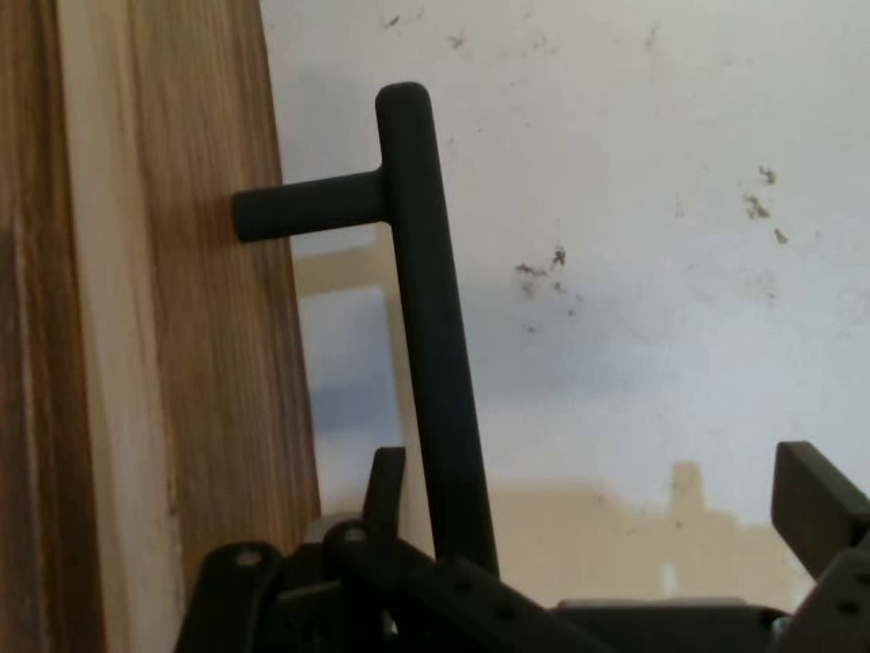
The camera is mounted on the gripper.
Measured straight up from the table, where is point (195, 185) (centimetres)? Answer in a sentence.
It's 9.1 cm up.
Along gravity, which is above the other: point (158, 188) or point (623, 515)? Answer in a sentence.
It's point (158, 188).
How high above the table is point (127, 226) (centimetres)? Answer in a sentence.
It's 12.1 cm up.
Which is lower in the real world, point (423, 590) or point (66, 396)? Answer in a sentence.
It's point (66, 396).
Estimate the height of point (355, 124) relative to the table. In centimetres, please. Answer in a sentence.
Its height is 0.0 cm.
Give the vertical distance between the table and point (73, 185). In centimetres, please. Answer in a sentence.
It's 12.9 cm up.
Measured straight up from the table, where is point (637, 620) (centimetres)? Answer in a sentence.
It's 15.7 cm up.
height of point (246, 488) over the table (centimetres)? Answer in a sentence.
Its height is 7.9 cm.
